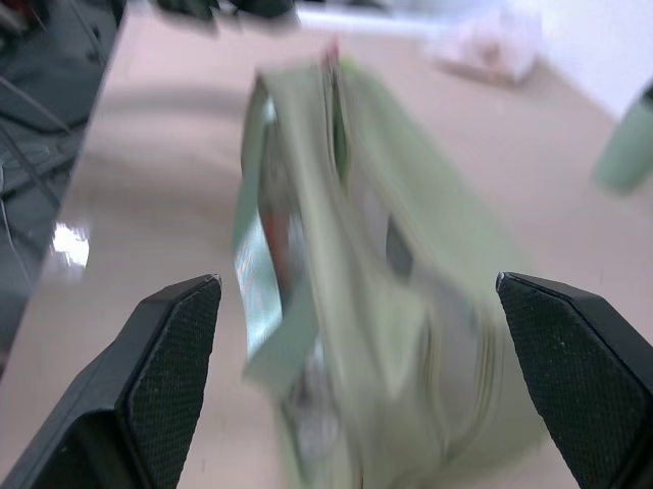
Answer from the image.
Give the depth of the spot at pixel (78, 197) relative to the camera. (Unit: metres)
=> 0.335 m.
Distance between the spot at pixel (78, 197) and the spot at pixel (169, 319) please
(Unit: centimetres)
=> Approximately 32.1 cm.
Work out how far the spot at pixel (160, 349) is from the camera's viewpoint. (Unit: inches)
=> Estimated at 2.7 in.
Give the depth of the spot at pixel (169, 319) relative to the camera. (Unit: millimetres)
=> The depth is 73 mm.
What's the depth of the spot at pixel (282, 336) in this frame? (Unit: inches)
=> I'd say 7.0 in.
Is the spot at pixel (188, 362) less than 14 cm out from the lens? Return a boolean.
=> true
